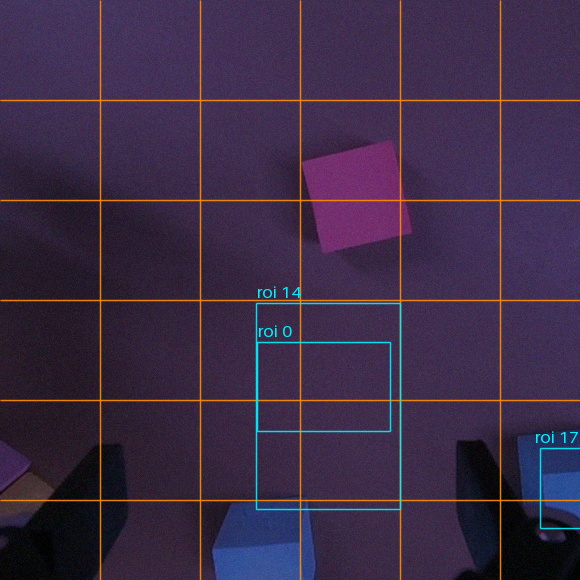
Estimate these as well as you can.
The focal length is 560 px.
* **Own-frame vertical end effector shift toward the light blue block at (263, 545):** down
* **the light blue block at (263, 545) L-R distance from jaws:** 3.2cm left
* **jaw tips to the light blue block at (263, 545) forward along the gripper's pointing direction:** 19.9cm
